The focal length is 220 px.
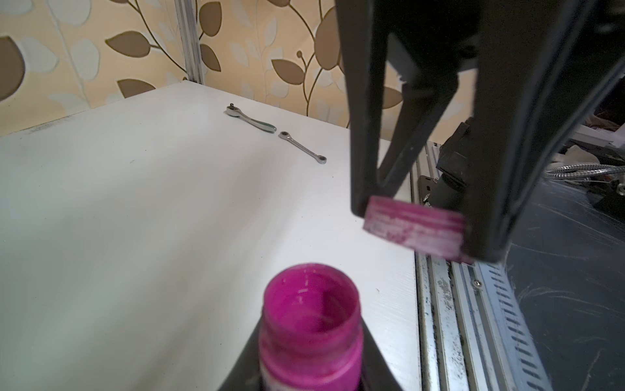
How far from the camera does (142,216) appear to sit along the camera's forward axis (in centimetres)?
29.4

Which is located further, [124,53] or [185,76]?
[185,76]

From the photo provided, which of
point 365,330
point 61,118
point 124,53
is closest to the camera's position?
point 365,330

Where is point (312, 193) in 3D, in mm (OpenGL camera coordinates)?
(1, 1, -382)

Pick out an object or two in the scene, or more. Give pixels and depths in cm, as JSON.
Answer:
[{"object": "ratchet", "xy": [250, 118], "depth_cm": 53.2}, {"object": "wrench", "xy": [303, 147], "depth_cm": 48.1}]

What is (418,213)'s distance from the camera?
0.202ft

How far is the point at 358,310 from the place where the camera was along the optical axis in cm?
6.9

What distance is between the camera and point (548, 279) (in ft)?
1.05

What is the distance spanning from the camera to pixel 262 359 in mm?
61

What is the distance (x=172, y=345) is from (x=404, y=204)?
0.24 meters

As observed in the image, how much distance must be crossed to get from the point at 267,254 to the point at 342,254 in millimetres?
101

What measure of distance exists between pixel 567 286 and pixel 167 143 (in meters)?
0.70

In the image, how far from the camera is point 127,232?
27.4cm

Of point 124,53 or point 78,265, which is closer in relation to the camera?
point 78,265

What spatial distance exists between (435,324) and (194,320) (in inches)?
10.47

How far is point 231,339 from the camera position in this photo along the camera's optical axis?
21.0cm

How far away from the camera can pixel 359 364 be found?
0.06 metres

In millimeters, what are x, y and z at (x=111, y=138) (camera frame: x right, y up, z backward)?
(-377, 98, -411)
